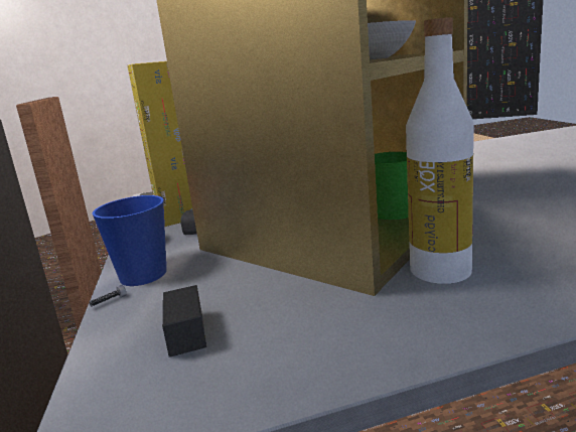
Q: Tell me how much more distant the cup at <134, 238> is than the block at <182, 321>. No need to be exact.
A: Depth difference is 0.13 m.
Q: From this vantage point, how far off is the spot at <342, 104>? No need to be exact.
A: Depth: 0.45 m.
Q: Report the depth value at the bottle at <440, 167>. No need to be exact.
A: 0.47 m from the camera.
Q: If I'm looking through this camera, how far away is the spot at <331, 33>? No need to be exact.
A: That's 0.43 m.
